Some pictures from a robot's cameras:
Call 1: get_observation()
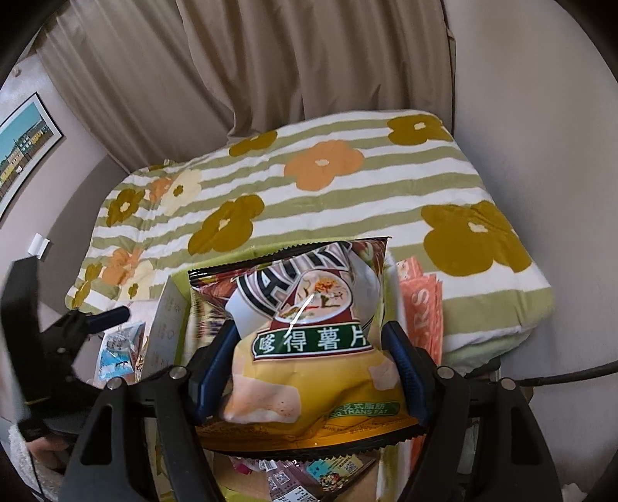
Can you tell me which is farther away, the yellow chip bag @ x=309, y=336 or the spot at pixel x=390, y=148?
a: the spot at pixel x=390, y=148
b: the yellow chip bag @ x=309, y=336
a: the spot at pixel x=390, y=148
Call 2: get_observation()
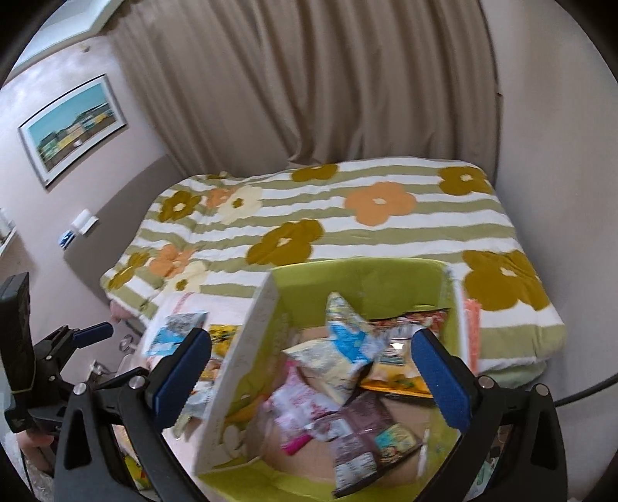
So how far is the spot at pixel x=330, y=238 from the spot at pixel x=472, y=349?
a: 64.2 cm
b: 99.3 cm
a: 64.2 cm
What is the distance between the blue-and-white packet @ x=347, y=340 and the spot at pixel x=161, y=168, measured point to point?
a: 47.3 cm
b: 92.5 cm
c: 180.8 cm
c: 180.8 cm
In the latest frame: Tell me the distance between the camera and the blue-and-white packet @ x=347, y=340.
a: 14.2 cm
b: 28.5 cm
b: 28.5 cm
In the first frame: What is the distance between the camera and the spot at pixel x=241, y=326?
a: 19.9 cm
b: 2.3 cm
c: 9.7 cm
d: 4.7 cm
c: 9.7 cm
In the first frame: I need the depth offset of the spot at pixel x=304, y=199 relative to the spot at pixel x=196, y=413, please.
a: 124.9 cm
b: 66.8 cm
b: 66.8 cm
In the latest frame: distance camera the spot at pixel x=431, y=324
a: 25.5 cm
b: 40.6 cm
a: 25.5 cm
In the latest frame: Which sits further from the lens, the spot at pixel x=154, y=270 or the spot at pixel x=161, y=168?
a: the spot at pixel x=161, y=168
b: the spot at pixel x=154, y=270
a: the spot at pixel x=161, y=168
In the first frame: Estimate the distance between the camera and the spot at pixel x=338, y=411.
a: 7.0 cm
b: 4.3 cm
a: 7.0 cm
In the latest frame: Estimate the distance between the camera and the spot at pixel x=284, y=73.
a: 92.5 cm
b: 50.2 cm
a: 92.5 cm
